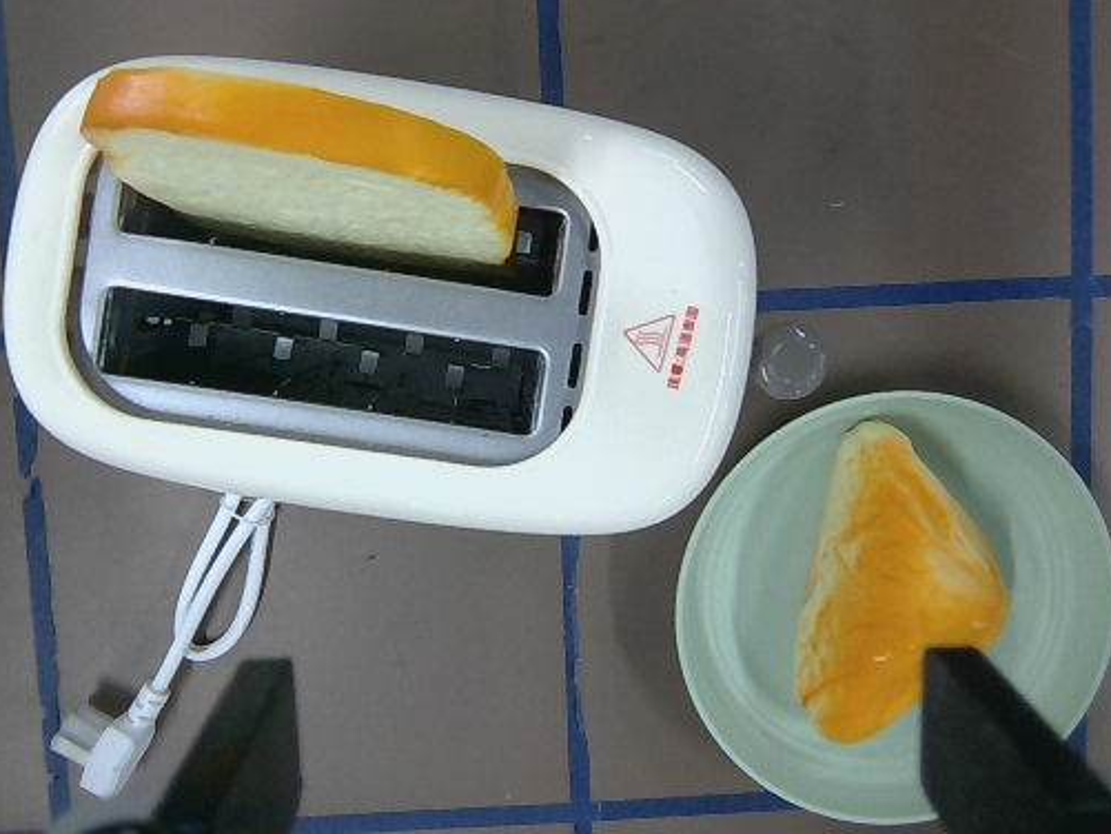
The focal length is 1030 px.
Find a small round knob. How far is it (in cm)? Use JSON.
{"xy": [790, 362], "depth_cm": 32.4}
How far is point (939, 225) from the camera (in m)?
0.470
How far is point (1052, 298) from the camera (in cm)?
47.4
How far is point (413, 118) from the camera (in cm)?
22.7
